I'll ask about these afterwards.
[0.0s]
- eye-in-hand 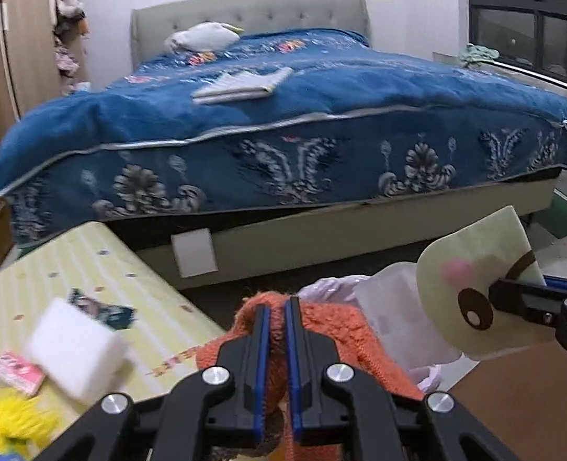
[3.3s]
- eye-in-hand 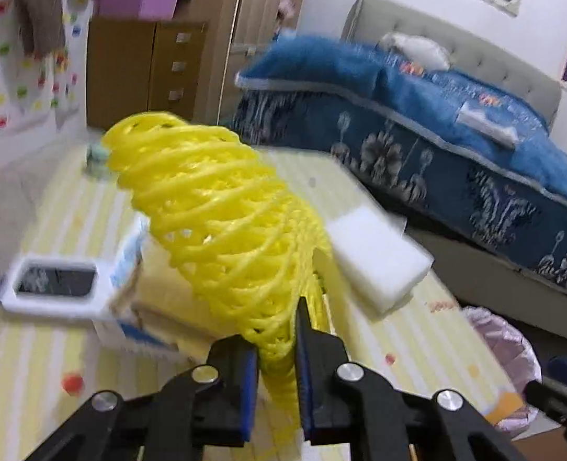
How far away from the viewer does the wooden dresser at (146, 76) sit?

120.3 cm

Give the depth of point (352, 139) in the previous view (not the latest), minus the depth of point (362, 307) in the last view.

32.6 cm

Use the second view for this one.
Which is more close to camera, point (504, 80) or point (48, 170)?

Point (48, 170)

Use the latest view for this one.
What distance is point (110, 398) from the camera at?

6.2 cm

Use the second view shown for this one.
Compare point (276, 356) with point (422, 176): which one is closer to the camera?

Point (276, 356)

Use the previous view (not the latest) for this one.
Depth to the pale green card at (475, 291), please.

15.7 cm

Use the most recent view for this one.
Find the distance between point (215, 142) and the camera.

8.9 cm

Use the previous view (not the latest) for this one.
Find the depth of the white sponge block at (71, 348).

21.6 cm

